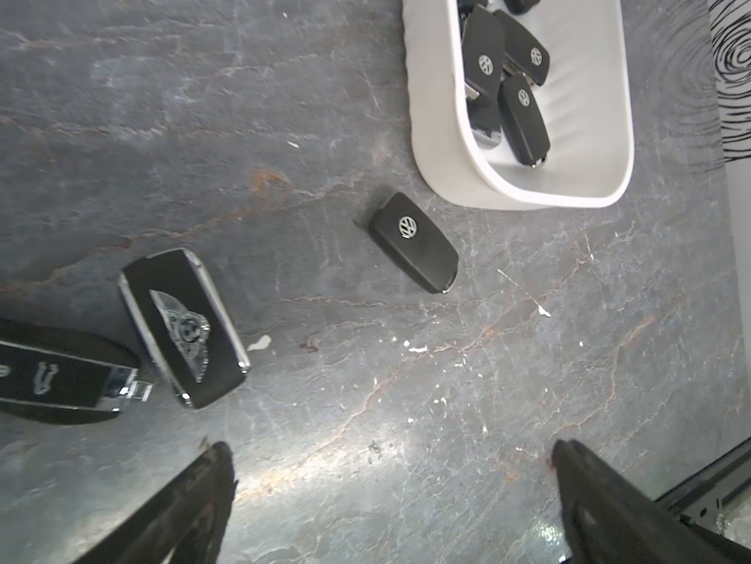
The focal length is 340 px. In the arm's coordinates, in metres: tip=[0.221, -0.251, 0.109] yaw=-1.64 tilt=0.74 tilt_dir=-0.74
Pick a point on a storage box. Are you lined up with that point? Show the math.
Storage box: at (429, 130)
Going straight down, the gripper lands at: (298, 378)
Error right in the picture ≈ 0.065 m
Error up in the picture ≈ 0.133 m
Picture right, in the arm's axes = (cos(yaw), sin(yaw)) = (cos(-1.64), sin(-1.64)) = (-0.069, -0.998)
Picture up, in the arm's axes = (-sin(yaw), cos(yaw)) = (0.998, -0.069)
Move = error right · picture right + error up · picture up = 0.065 · (-0.069, -0.998) + 0.133 · (0.998, -0.069) = (0.128, -0.074) m
New position = tip + move = (0.221, -0.251) + (0.128, -0.074) = (0.349, -0.325) m
Distance to move = √(0.128² + (-0.074)²) = 0.148 m
Lined up (within 0.02 m)? 0.148 ≥ 0.02, so no
